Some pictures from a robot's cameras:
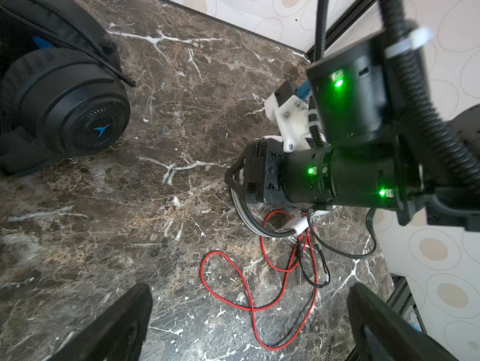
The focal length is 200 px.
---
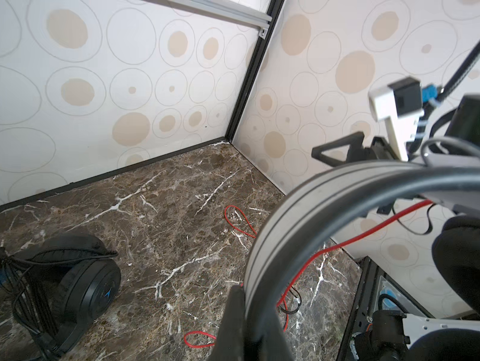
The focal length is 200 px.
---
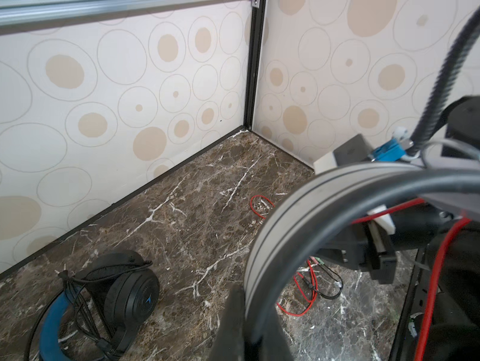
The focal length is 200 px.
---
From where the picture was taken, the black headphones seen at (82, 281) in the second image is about 32.3 cm away.
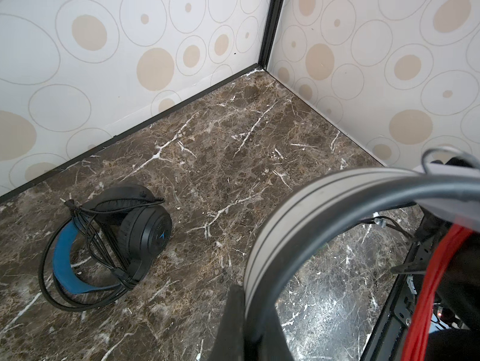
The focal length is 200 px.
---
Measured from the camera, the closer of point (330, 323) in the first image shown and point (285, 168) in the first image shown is point (285, 168) in the first image shown.
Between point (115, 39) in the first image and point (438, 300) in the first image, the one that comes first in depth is point (115, 39) in the first image.
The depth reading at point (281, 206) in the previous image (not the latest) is 8.5 cm.
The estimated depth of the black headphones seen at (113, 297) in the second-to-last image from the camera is 36.3 cm.
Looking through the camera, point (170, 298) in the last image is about 39.2 cm away.
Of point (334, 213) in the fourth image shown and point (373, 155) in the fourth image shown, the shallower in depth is point (334, 213) in the fourth image shown.
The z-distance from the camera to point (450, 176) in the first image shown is 11.1 cm.
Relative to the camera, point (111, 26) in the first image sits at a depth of 32.1 cm.
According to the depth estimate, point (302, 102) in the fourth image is 69.5 cm from the camera.
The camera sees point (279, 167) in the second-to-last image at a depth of 72.0 cm.
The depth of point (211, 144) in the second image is 84.3 cm.
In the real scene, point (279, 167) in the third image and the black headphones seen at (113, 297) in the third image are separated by 56.2 cm, point to point.
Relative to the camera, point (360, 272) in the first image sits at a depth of 46.8 cm.
